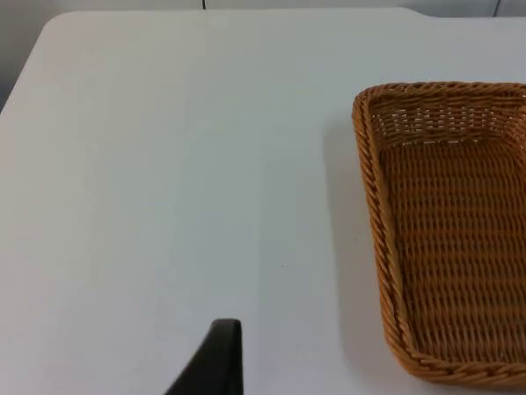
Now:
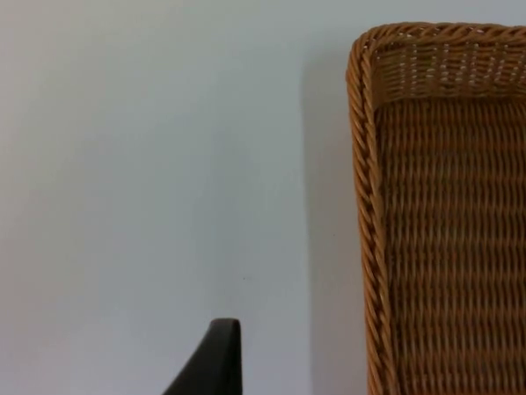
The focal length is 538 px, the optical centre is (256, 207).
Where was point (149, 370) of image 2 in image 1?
[207, 326]
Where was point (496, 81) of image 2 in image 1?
[471, 126]
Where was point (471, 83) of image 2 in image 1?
[452, 129]
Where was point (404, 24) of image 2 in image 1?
[390, 84]
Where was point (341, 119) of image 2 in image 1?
[354, 160]
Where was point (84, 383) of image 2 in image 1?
[155, 334]
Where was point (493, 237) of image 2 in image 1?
[483, 229]
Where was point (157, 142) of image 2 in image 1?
[214, 178]
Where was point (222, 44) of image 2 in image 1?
[263, 120]
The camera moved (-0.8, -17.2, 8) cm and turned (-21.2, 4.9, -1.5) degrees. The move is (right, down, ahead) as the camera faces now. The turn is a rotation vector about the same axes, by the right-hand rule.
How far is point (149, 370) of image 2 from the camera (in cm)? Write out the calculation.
In image 1: (207, 326)
Lens distortion: small
Without the rotation = (207, 326) rotated by (21.2, -4.9, 1.5) degrees = (160, 123)
Disparity in y = 123 - 370 = -247 px
Pixels from centre = 123 - 207 = -84 px
Depth = (focal length * move down - pixels from centre * move ahead) / disparity = (538 * (-17.2) - (-84) * 8) / (-247) = (-9253.6 - (-672)) / (-247) = -8581.6 / (-247) = 34.7 cm
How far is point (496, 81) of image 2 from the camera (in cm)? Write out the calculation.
In image 1: (471, 126)
Lens distortion: small
Without the rotation = (471, 126) rotated by (21.2, -4.9, 1.5) degrees = (449, -88)
Disparity in y = -88 - 81 = -169 px
Pixels from centre = -88 - 207 = -295 px
Depth = (focal length * move down - pixels from centre * move ahead) / disparity = (538 * (-17.2) - (-295) * 8) / (-169) = (-9253.6 - (-2360)) / (-169) = -6893.6 / (-169) = 40.8 cm
